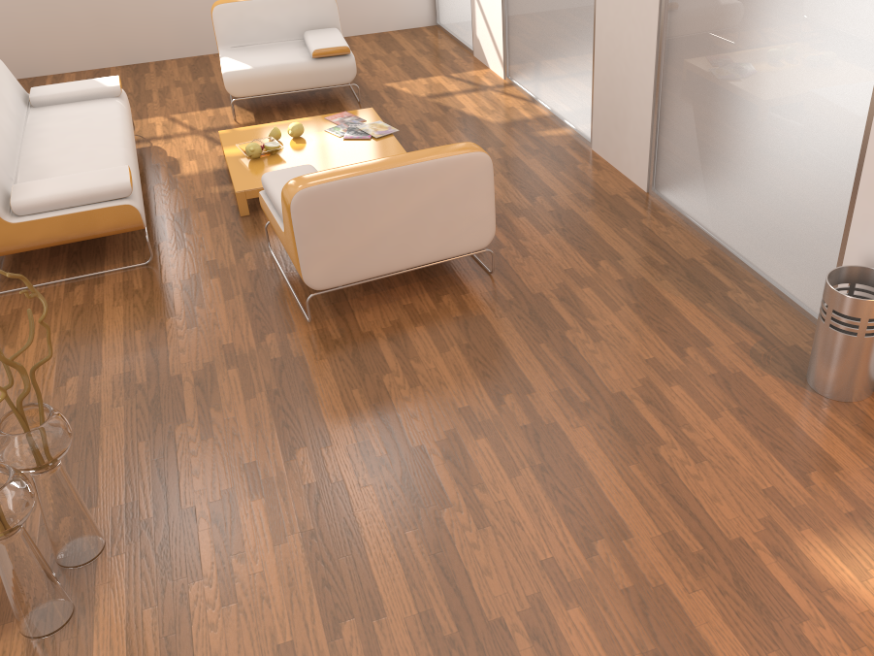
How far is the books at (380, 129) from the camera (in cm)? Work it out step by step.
Edges: (357, 126), (398, 129)
Real size ≈ 25.6 cm
Size in pixels = √((398 − 357)² + (129 − 126)²) = 41 px
Focal length ≈ 860 px
Distance from the camera = focal length × real size / size in pixels = 860 × 25.6 / 41 = 537.0 cm
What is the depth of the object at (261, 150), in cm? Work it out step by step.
Edges: (242, 152), (282, 142)
Real size ≈ 24.5 cm
Size in pixels = √((282 − 242)² + (152 − 142)²) = 41 px
Distance from the camera = focal length × real size / size in pixels = 860 × 24.5 / 41 = 513.9 cm
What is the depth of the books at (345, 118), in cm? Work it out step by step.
Edges: (324, 117), (367, 120)
Real size ≈ 27.9 cm
Size in pixels = √((367 − 324)² + (120 − 117)²) = 43 px
Distance from the camera = focal length × real size / size in pixels = 860 × 27.9 / 43 = 558.0 cm
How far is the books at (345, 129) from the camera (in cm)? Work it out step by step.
Edges: (327, 132), (369, 134)
Real size ≈ 26.7 cm
Size in pixels = √((369 − 327)² + (134 − 132)²) = 42 px
Distance from the camera = focal length × real size / size in pixels = 860 × 26.7 / 42 = 546.7 cm
